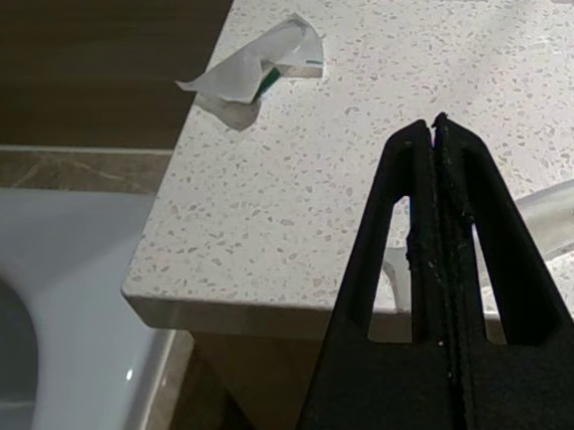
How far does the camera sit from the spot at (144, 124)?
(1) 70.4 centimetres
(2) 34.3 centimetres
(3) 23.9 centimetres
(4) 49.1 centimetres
(1) 70.4 centimetres

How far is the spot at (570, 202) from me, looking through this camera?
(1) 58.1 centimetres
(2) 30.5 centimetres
(2) 30.5 centimetres

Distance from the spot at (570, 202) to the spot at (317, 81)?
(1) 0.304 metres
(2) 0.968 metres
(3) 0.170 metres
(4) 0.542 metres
(3) 0.170 metres

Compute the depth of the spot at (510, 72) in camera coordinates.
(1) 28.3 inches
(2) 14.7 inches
(2) 14.7 inches

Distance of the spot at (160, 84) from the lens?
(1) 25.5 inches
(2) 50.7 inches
(1) 25.5 inches

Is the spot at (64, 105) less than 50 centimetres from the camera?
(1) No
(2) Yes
(1) No

